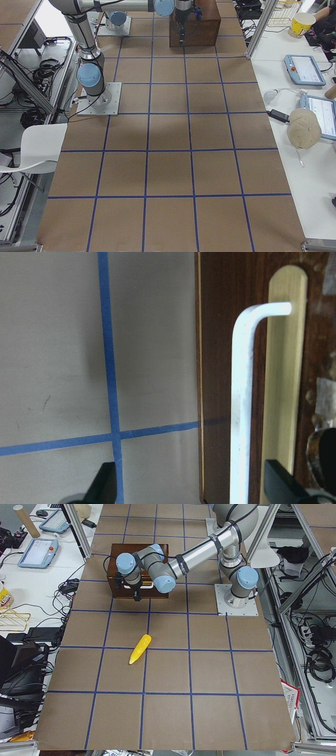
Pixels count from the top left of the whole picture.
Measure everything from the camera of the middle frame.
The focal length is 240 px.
Checking alignment with the white bar handle at column 242, row 409: does the arm go left or right?

Right

In the image seen by the wrist camera, must the arm shift upward or downward to aim at the white bar handle at column 242, row 409?

Up

